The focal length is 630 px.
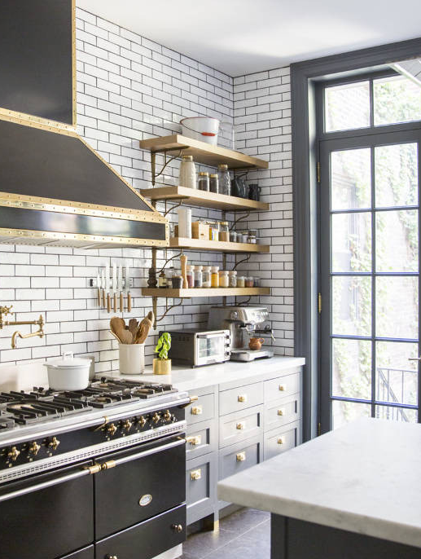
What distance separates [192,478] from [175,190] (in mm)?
1856

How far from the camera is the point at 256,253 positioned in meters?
5.37

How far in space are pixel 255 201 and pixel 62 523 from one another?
10.0 ft

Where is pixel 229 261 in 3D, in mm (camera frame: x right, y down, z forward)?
(157, -155, 5354)

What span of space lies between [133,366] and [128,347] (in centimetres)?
12

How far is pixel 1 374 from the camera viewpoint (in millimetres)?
3315

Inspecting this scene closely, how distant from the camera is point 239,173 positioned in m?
5.36

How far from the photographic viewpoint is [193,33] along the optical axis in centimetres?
444

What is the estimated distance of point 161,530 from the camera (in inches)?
133

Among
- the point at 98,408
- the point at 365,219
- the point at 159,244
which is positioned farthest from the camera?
the point at 365,219

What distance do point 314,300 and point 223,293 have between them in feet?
2.74

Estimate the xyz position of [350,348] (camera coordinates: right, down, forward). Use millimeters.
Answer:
(1097, 540, 5025)

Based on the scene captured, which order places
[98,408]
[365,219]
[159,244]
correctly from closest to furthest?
1. [98,408]
2. [159,244]
3. [365,219]

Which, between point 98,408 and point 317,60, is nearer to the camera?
point 98,408

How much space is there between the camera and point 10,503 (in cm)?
259

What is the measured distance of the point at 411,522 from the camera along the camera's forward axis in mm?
1621

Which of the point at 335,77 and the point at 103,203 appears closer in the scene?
the point at 103,203

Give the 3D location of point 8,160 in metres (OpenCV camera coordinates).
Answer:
(-0.92, -0.54, 2.82)

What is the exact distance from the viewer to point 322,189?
515cm

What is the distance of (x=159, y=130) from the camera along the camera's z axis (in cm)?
459

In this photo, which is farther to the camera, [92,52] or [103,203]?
[92,52]

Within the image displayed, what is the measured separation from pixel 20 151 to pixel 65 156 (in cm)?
29

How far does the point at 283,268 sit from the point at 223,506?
1972mm
